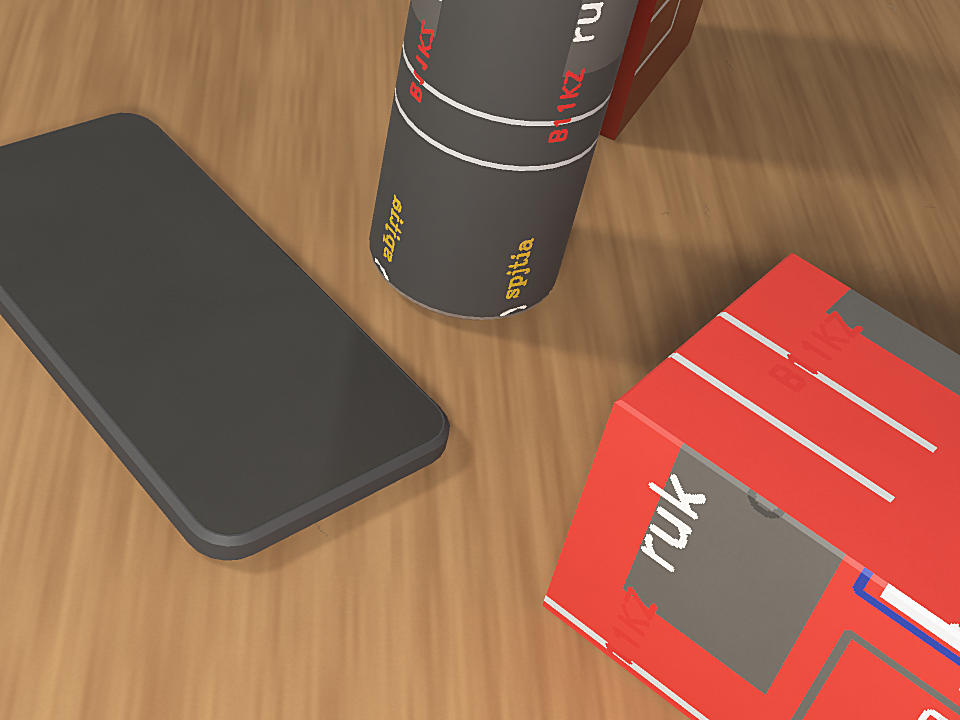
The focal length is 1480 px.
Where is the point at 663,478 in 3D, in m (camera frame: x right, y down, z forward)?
(0.036, 0.023, 0.288)

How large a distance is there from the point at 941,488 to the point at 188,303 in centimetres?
18.6

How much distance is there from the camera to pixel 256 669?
0.307 meters

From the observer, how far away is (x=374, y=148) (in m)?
0.444

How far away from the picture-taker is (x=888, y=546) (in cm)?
27.2

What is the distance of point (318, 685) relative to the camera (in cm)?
30.7

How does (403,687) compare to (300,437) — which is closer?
(403,687)

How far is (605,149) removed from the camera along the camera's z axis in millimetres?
466

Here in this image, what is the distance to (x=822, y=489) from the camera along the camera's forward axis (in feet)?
0.916

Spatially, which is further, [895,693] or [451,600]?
[451,600]

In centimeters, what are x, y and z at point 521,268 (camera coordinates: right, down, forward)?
(1.1, -2.4, 38.3)

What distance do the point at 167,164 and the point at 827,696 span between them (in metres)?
0.228

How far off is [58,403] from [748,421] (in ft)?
0.536

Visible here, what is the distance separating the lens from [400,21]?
0.498 m

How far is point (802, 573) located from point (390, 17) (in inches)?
11.24

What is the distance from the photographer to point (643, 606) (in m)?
0.310

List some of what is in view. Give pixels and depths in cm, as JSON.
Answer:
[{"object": "phone", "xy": [197, 340], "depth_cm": 36.1}]
